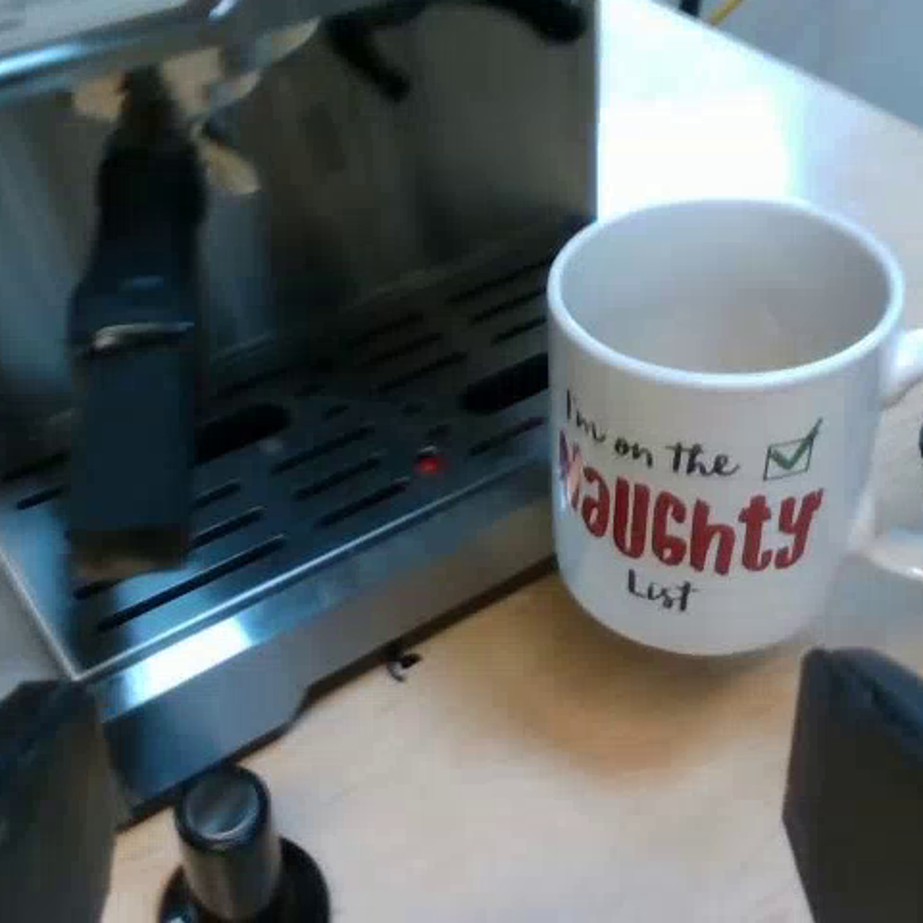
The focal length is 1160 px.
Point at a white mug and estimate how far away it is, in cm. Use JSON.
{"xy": [722, 424], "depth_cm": 25.6}
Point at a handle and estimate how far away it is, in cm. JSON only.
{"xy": [916, 554], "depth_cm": 31.6}
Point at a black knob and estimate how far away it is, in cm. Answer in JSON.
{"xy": [225, 831], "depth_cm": 28.9}
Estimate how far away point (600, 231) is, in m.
0.305
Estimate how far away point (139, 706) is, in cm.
33.6
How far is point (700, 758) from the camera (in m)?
0.387
